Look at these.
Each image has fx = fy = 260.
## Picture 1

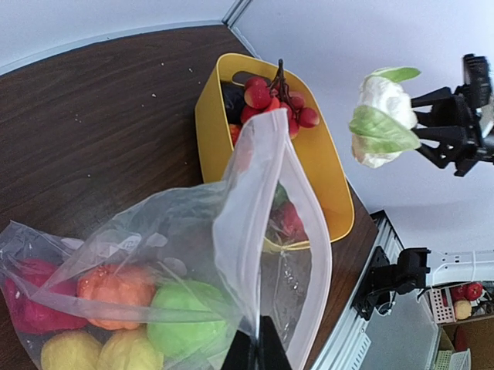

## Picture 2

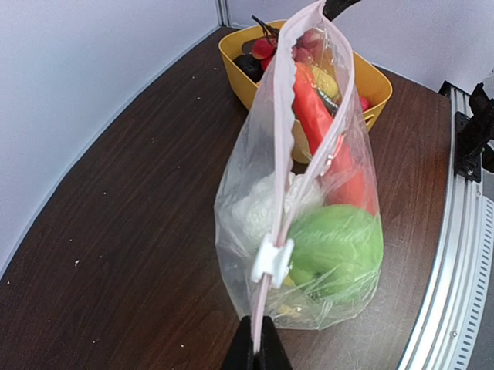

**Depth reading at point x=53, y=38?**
0.331 m

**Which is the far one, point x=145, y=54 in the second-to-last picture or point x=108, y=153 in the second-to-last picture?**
point x=145, y=54 in the second-to-last picture

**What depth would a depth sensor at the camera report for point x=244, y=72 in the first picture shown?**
0.412 m

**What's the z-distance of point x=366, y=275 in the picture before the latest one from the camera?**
0.543 m

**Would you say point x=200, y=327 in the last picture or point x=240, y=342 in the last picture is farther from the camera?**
point x=200, y=327 in the last picture

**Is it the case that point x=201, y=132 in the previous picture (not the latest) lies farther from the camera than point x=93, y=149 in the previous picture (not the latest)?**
yes

